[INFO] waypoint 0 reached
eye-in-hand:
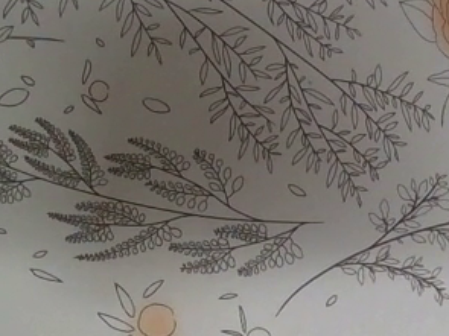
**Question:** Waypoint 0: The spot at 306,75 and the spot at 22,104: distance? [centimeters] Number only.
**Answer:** 8.2

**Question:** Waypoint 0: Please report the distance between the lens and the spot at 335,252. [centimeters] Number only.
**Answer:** 17.2

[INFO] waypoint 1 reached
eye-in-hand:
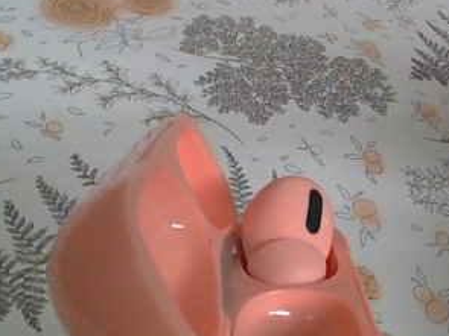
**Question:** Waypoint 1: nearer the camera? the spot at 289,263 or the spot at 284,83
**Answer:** spot at 289,263

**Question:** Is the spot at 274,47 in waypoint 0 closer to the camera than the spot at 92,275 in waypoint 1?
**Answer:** Nope

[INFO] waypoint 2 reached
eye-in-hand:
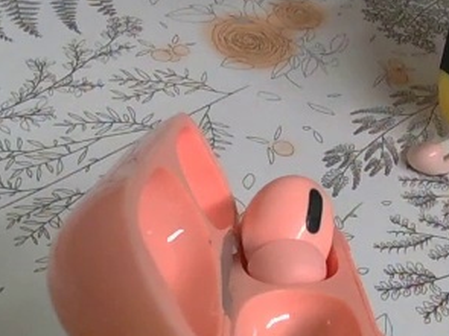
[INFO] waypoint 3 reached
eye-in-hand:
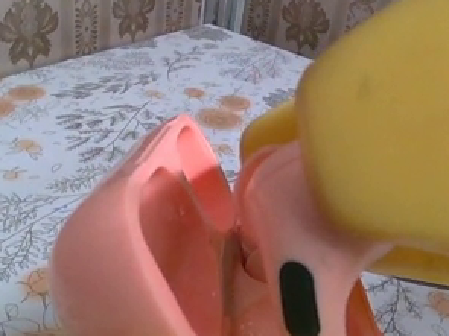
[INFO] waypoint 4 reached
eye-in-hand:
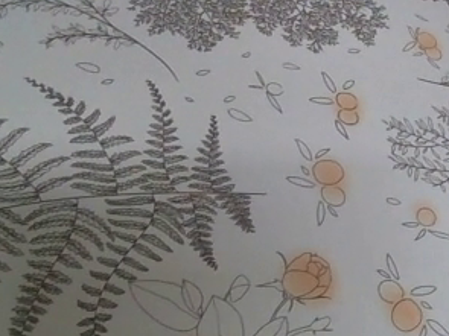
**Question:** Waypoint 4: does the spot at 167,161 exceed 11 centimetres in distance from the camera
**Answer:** Yep

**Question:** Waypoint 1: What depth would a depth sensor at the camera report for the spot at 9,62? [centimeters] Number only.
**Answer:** 31.4

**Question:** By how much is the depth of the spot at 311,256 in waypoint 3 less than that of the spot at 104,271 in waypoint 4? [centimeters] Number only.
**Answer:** 14.0

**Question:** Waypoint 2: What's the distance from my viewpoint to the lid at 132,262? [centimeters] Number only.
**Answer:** 6.2

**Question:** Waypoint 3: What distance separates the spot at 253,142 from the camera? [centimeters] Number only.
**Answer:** 6.8

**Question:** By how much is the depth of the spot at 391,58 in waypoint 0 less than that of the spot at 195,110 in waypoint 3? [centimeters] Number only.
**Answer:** 34.3

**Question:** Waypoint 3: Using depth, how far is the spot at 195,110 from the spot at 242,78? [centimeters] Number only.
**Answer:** 9.9

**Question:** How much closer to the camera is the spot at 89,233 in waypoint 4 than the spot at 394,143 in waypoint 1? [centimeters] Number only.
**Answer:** 12.8

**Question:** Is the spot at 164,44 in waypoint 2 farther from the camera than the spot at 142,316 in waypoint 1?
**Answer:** Yep

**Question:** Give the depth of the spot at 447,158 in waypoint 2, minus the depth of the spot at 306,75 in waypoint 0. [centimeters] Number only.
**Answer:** 7.6

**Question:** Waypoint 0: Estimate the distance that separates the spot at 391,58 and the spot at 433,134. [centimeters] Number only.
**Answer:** 2.6

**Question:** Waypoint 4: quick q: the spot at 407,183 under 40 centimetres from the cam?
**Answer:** Yep

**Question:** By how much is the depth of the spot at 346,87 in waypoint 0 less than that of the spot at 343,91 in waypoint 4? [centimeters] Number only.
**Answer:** 7.5

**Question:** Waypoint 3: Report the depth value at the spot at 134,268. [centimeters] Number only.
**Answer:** 5.5

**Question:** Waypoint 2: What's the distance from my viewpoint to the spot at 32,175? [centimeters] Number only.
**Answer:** 22.4

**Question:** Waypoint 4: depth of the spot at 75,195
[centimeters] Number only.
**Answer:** 20.6

